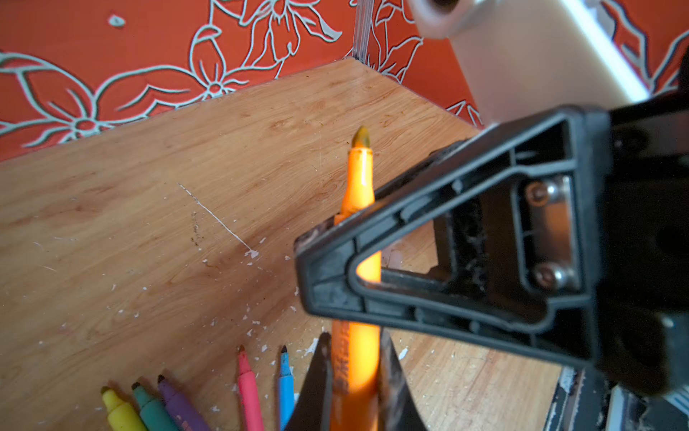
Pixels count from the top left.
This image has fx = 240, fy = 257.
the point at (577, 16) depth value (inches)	2.8
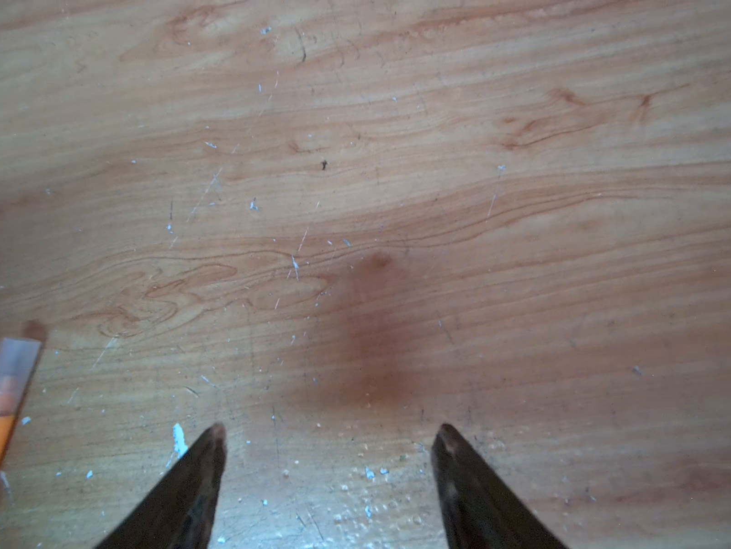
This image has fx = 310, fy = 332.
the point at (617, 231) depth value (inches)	6.8
